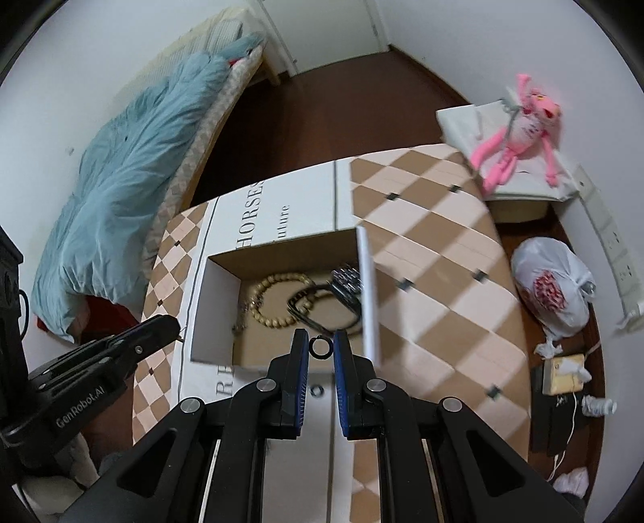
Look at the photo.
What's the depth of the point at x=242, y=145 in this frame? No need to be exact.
135 centimetres

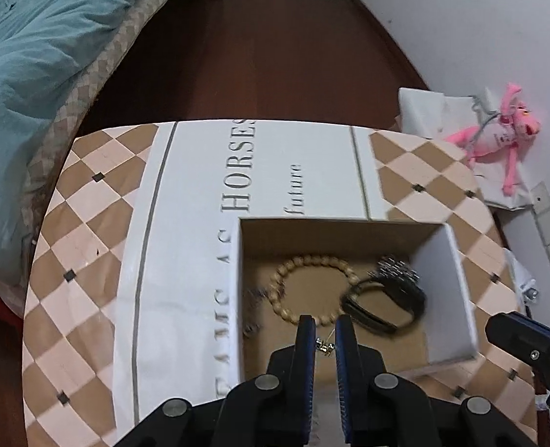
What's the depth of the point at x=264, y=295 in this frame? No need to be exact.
25 centimetres

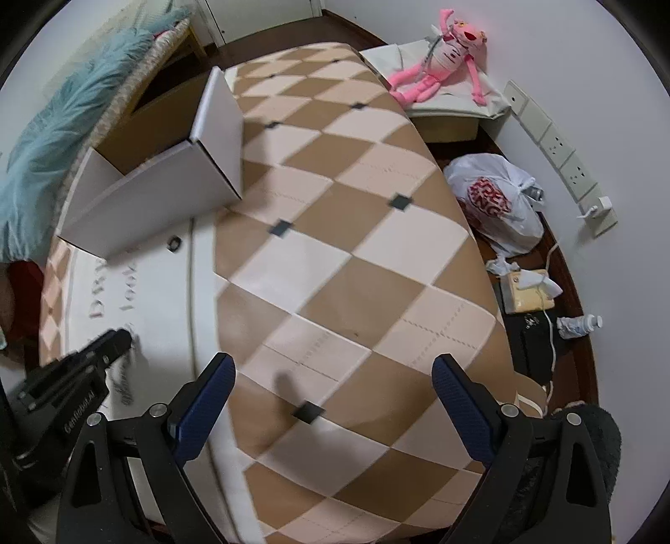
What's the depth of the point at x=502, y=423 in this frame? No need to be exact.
6 centimetres

